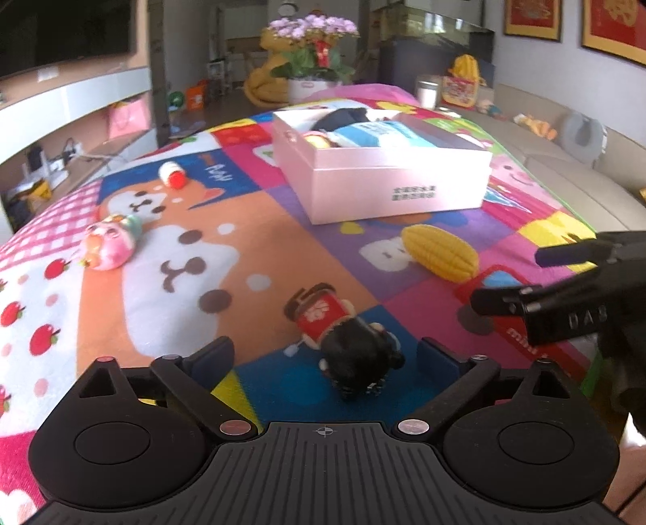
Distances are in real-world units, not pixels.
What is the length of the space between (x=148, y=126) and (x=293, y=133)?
7.361 ft

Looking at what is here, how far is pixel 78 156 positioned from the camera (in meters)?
1.319

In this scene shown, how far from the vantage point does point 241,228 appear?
0.257 meters

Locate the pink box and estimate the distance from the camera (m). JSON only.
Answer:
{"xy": [388, 182], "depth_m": 0.252}

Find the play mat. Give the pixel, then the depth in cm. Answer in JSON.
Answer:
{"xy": [170, 226], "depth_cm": 25.8}

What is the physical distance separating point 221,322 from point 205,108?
4234mm

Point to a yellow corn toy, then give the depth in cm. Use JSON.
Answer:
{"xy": [438, 253], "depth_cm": 20.8}

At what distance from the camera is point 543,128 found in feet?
4.375

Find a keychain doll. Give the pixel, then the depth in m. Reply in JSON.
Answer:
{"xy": [343, 335], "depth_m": 0.136}

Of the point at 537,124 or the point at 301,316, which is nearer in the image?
the point at 301,316

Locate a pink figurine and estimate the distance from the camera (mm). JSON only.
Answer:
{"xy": [111, 242], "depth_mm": 190}

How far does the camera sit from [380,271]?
217 millimetres

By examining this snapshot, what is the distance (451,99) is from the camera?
5.858 ft

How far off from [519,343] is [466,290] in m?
0.057

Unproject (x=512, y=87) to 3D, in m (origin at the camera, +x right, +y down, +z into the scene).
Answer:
(1.482, -1.401, 1.708)

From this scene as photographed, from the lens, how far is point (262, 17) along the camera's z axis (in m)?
4.141

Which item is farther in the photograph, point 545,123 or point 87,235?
point 545,123

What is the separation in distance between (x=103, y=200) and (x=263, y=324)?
29.4cm

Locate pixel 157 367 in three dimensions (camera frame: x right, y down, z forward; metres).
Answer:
(-0.053, 0.033, 0.083)

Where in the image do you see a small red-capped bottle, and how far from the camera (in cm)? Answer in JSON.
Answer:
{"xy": [173, 176], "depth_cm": 30.9}

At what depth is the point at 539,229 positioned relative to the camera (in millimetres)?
285

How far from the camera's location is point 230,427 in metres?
0.060

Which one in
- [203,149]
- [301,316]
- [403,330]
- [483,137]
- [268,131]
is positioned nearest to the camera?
[301,316]
